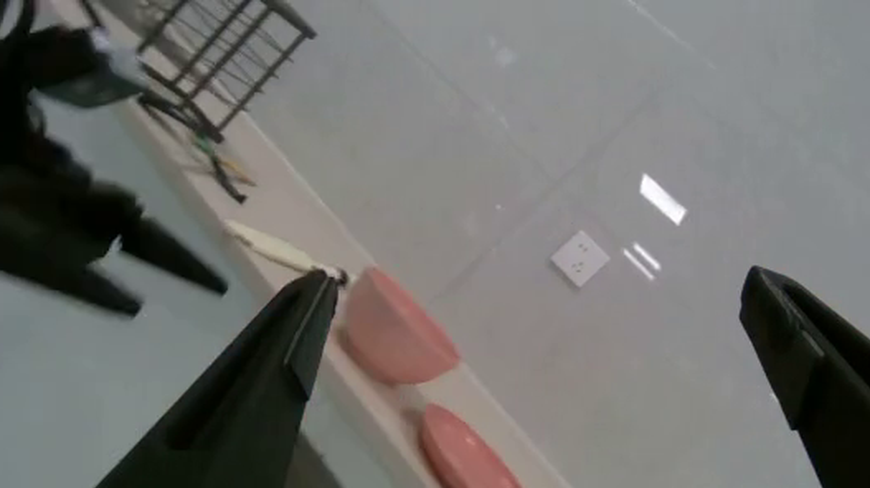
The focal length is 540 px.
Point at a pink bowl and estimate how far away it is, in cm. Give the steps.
Position in the image: (397, 343)
Opposite edges: (349, 295), (433, 379)
Size in the image = sqrt((433 - 349)^2 + (379 - 295)^2) = 119 px
Physical size ≈ 12.7 cm
Depth = focal length * physical size / size in the image = 540 * 12.7 / 119 = 57.6 cm
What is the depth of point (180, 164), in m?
0.58
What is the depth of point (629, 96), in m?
1.15
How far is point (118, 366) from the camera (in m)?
0.56
